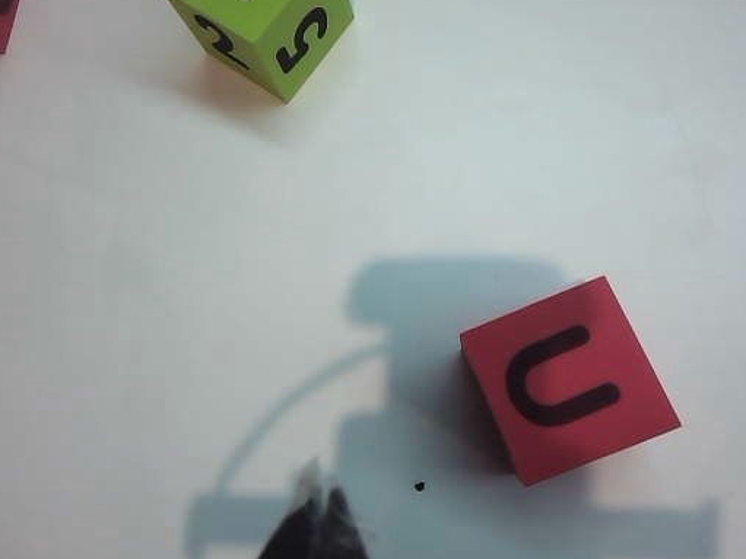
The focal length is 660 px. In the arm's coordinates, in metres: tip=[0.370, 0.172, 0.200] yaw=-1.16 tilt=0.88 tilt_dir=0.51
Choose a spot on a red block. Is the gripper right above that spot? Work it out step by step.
Red block: pixel (574, 393)
Spot straight below the gripper: (417, 480)
Offset right in the image ≈ 0.052 m
Offset up in the image ≈ 0.027 m
Image right, in the arm's axes = (cos(yaw), sin(yaw)) = (cos(-1.16), sin(-1.16)) = (0.399, -0.917)
Image up, in the arm's axes = (-sin(yaw), cos(yaw)) = (0.917, 0.399)
Move = offset right × image right + offset up × image up = 0.052 × (0.399, -0.917) + 0.027 × (0.917, 0.399) = (0.046, -0.037) m
Goal = tip + move = (0.370, 0.172) + (0.046, -0.037) = (0.416, 0.135) m
Distance to move = √(0.046² + (-0.037)²) = 0.059 m
Lined up (within 0.02 m)? 0.059 ≥ 0.02, so no
